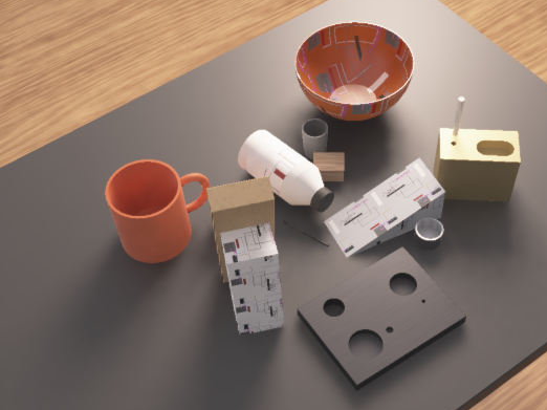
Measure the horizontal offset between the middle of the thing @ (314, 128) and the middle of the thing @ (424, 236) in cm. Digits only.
20.4
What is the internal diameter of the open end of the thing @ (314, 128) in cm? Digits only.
3.0
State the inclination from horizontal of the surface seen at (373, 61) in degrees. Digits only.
51
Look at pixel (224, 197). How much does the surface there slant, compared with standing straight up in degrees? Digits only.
76
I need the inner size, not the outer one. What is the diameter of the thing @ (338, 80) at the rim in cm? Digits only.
15.7
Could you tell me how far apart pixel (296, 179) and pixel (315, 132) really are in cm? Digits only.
11.5
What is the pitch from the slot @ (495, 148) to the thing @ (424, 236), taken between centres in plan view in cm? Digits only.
11.4
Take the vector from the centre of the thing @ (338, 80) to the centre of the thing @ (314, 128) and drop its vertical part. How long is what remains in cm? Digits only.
10.4
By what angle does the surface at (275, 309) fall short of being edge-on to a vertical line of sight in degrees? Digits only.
0
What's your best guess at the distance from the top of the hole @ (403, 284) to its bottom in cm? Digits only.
1.1
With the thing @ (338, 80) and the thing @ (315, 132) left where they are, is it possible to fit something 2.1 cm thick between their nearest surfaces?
no
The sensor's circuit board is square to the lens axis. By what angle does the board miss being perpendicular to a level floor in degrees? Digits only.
52
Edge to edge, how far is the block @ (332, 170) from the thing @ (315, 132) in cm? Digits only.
0.5
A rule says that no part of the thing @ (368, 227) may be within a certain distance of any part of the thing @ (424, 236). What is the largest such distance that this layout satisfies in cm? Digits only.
0.4
